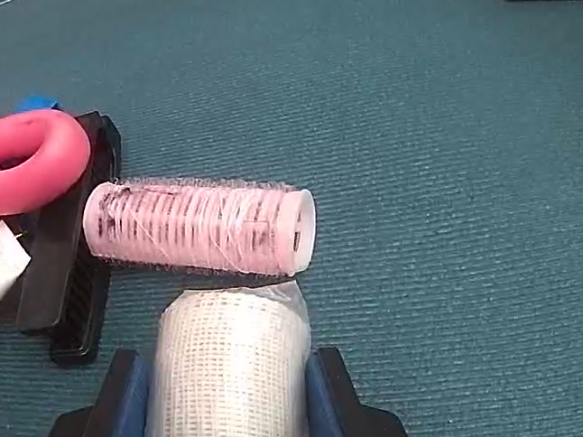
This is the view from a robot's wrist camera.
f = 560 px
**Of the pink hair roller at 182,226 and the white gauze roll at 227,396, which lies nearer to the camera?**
The white gauze roll.

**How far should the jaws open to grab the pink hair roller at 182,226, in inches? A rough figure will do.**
1 inch.

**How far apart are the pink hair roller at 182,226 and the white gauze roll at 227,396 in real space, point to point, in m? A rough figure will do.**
0.07 meters.

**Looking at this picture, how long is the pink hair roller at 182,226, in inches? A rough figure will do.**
3 inches.

